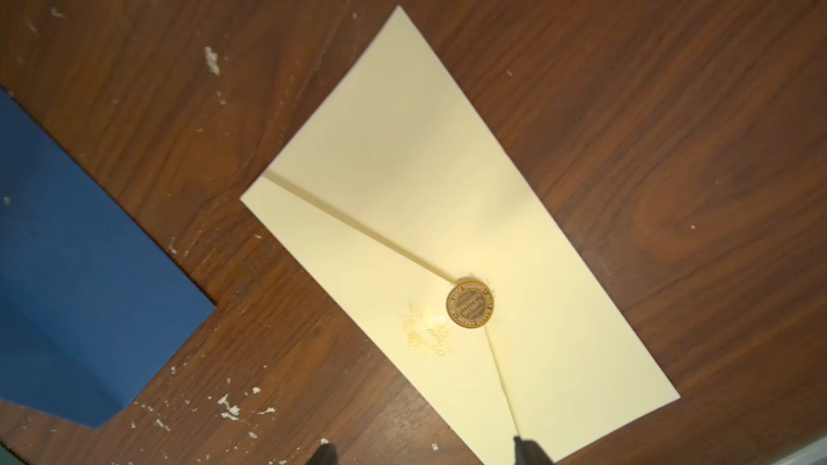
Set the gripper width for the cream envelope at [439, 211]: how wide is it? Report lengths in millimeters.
about 112 millimeters
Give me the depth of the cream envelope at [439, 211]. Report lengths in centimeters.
about 16.5 centimeters
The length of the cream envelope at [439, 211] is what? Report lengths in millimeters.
about 222 millimeters
